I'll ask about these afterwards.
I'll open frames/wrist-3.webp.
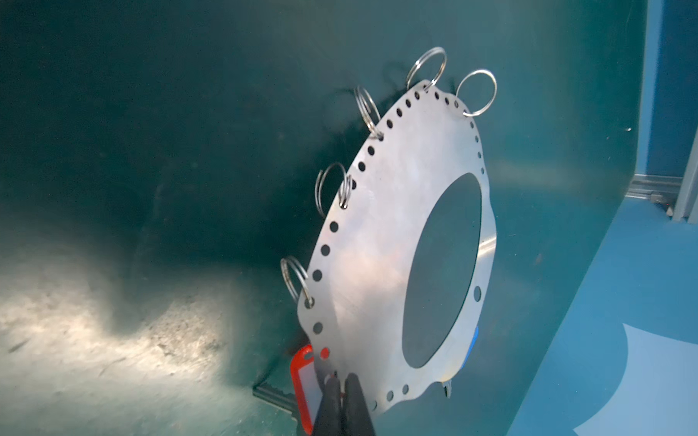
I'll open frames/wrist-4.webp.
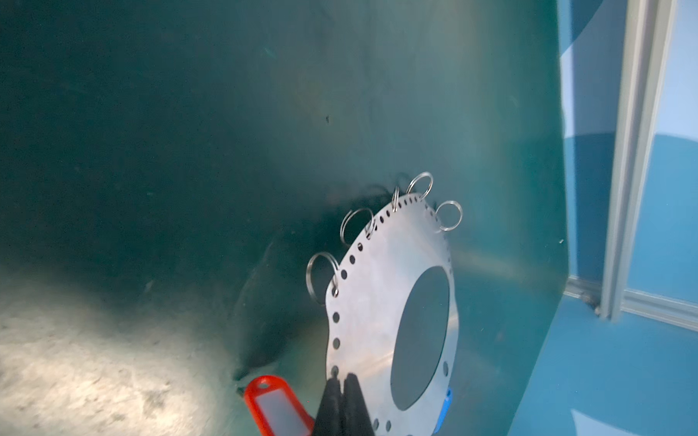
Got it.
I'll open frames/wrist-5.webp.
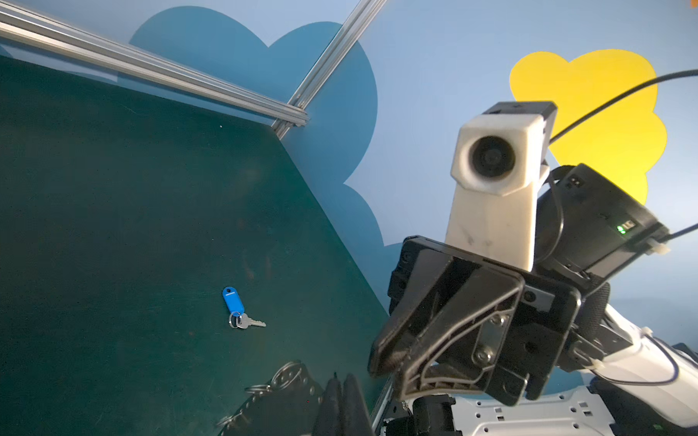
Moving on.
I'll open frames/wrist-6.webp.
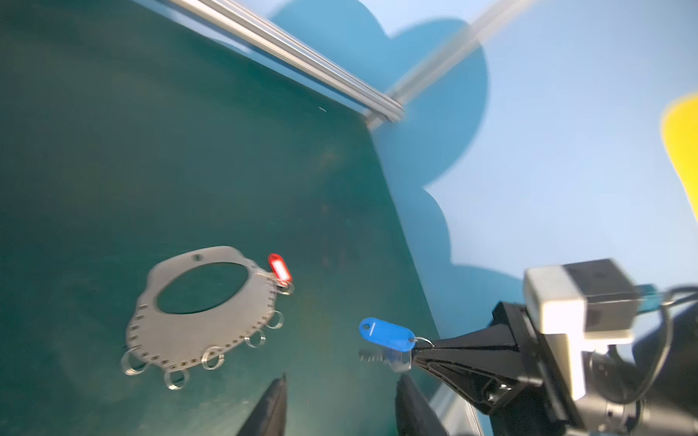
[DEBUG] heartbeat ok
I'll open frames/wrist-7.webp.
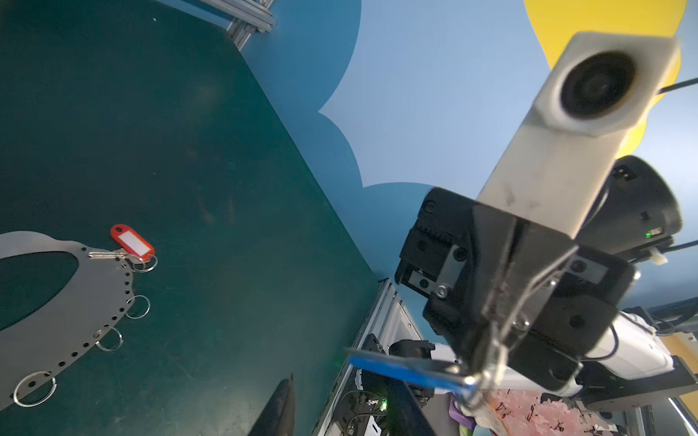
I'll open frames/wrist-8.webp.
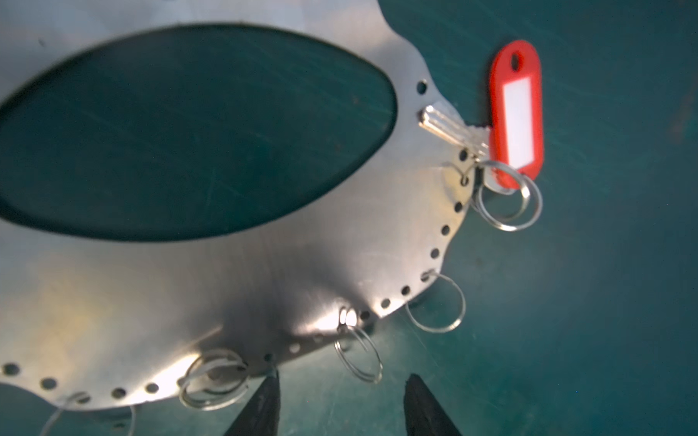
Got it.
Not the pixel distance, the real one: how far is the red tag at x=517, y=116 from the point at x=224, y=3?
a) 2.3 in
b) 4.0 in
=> b) 4.0 in
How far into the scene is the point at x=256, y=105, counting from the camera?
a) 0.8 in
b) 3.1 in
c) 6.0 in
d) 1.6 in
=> b) 3.1 in
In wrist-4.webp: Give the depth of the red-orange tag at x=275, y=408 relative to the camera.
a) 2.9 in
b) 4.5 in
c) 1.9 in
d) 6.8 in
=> b) 4.5 in
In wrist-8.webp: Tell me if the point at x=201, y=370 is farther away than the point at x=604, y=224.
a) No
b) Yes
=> a) No
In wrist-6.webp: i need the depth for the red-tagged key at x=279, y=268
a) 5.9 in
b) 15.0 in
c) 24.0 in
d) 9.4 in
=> b) 15.0 in
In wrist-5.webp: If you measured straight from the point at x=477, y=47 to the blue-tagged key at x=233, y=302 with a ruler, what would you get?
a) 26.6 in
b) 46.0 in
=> a) 26.6 in
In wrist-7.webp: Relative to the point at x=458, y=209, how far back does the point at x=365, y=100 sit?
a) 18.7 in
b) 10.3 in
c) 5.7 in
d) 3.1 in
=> a) 18.7 in
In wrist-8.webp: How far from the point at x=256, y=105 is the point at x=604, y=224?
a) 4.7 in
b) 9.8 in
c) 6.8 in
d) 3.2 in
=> c) 6.8 in
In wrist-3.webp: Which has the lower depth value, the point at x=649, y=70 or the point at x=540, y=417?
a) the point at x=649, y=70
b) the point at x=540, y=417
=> a) the point at x=649, y=70
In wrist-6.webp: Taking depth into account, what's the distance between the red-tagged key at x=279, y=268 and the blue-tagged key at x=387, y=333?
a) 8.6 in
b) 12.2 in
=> a) 8.6 in
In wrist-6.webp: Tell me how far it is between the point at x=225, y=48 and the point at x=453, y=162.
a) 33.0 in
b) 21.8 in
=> b) 21.8 in
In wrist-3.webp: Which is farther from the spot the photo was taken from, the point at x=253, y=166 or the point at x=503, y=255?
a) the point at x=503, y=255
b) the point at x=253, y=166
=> a) the point at x=503, y=255
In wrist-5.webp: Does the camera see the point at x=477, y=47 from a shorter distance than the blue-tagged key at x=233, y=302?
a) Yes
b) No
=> b) No
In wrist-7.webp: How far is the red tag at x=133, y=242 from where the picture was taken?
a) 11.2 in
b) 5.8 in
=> a) 11.2 in
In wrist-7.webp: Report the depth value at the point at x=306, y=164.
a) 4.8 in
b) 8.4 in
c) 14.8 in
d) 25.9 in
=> d) 25.9 in
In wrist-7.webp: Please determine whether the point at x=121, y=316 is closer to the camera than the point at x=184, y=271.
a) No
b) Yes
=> b) Yes
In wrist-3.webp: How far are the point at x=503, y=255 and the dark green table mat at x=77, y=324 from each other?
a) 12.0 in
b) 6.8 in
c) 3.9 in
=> a) 12.0 in
